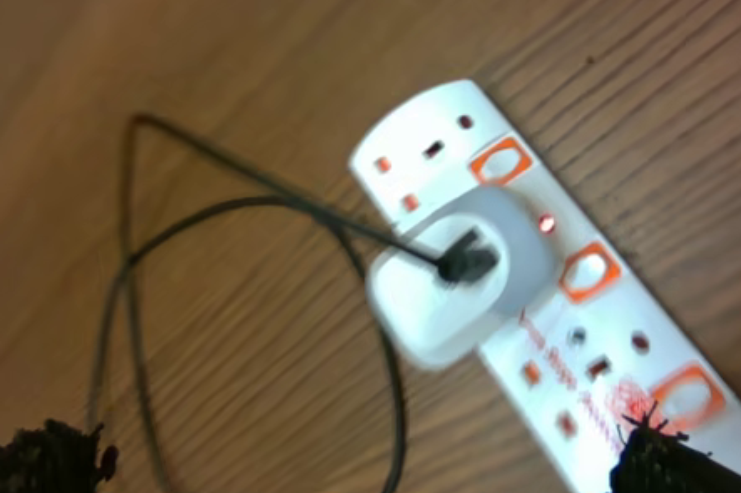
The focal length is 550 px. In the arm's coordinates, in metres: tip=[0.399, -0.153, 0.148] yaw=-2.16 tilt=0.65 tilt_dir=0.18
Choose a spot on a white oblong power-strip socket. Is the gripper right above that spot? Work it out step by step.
White oblong power-strip socket: at (592, 358)
Going straight down, the gripper lands at: (519, 350)
Error right in the picture ~ 0.027 m
Error up in the picture ~ 0.000 m
Picture right, in the arm's axes = (cos(yaw), sin(yaw)) = (cos(-2.16), sin(-2.16)) = (-0.556, -0.831)
Picture up, in the arm's axes = (-sin(yaw), cos(yaw)) = (0.831, -0.556)
Move = error right * picture right + error up * picture up = 0.027 * (-0.556, -0.831) + 0.000 * (0.831, -0.556) = (-0.015, -0.022) m
Target = tip + move = (0.399, -0.153) + (-0.015, -0.022) = (0.384, -0.175) m
Length of the move = sqrt((-0.015)**2 + (-0.022)**2) = 0.027 m
Lined up (within 0.02 m)? 0.027 >= 0.02, so no
